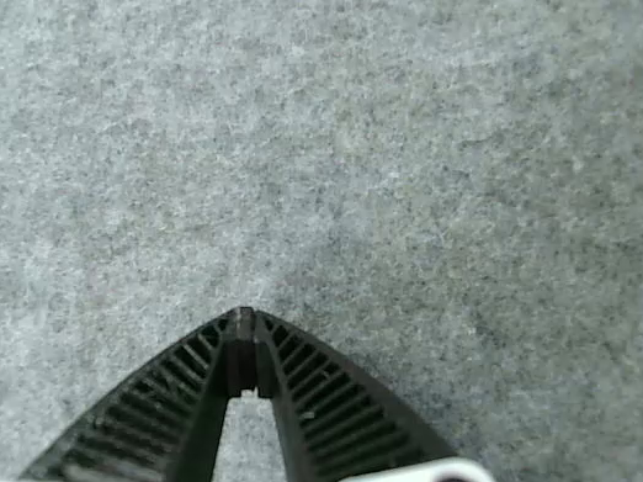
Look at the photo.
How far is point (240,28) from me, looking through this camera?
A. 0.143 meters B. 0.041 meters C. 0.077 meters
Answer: A
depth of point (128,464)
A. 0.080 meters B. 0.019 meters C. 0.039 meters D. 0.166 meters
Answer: A
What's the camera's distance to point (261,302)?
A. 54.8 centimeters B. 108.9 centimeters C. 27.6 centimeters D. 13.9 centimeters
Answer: D
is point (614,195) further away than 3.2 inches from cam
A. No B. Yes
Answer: B
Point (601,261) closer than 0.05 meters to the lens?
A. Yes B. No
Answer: B
